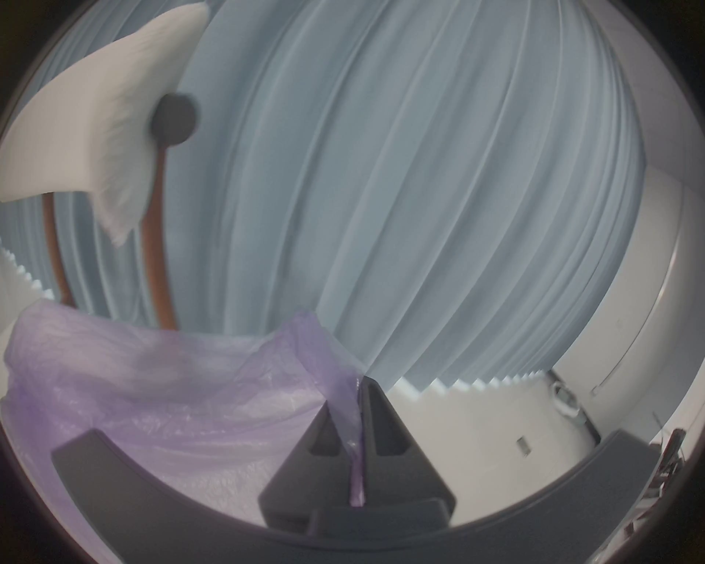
[request] How long would a straight line from the spot at (400, 189) to the spot at (308, 181) be?
[A] 9.8 centimetres [B] 20.3 centimetres [C] 42.2 centimetres
[reply] B
[request] Work out how far the spot at (384, 327) is from the camera's viewpoint.
[A] 29.2 centimetres [B] 48.1 centimetres
[reply] B
[request] depth of the spot at (400, 189)
[A] 70.9 centimetres [B] 40.1 centimetres [C] 22.7 centimetres [D] 12.9 centimetres
[reply] B
